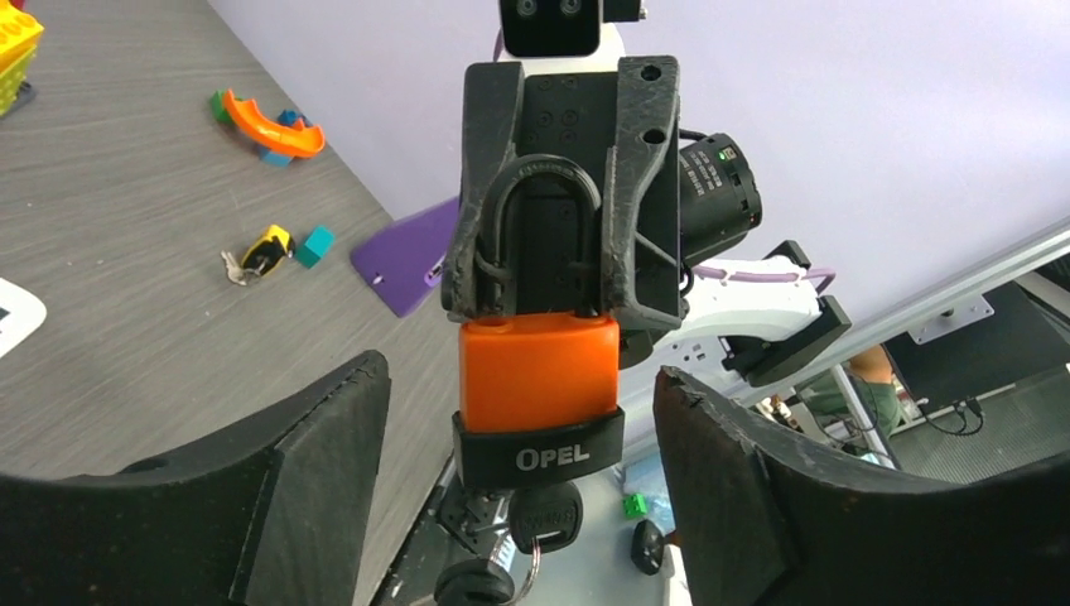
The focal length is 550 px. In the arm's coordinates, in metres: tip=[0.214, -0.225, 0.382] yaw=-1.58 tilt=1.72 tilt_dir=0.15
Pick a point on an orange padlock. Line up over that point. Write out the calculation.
Orange padlock: at (535, 366)
Going straight down, the gripper lands at: (523, 371)
Offset right in the picture ≈ -0.006 m (measured parallel to the ground, though from here the point appears right of the landing spot)
Offset up in the picture ≈ -0.010 m
Picture right, in the arm's axes = (cos(yaw), sin(yaw)) = (cos(-1.58), sin(-1.58)) = (-0.009, -1.000)
Picture up, in the arm's axes = (-sin(yaw), cos(yaw)) = (1.000, -0.009)
Move = offset right · picture right + offset up · picture up = -0.006 · (-0.009, -1.000) + (-0.010) · (1.000, -0.009) = (-0.010, 0.006) m
Target = tip + move = (0.214, -0.225) + (-0.010, 0.006) = (0.204, -0.219) m
Length of the move = √((-0.010)² + 0.006²) = 0.012 m
Lined up to begin with (within 0.02 m)? 0.012 < 0.02, so yes
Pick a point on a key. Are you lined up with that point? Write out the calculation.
Key: at (545, 515)
Going straight down, the gripper lands at: (523, 371)
Offset right in the picture ≈ 0.030 m
Offset up in the picture ≈ -0.022 m
Picture right, in the arm's axes = (cos(yaw), sin(yaw)) = (cos(-1.58), sin(-1.58)) = (-0.009, -1.000)
Picture up, in the arm's axes = (-sin(yaw), cos(yaw)) = (1.000, -0.009)
Move = offset right · picture right + offset up · picture up = 0.030 · (-0.009, -1.000) + (-0.022) · (1.000, -0.009) = (-0.022, -0.030) m
Target = tip + move = (0.214, -0.225) + (-0.022, -0.030) = (0.192, -0.255) m
Length of the move = √((-0.022)² + (-0.030)²) = 0.037 m
Lined up (within 0.02 m)? 0.037 ≥ 0.02, so no
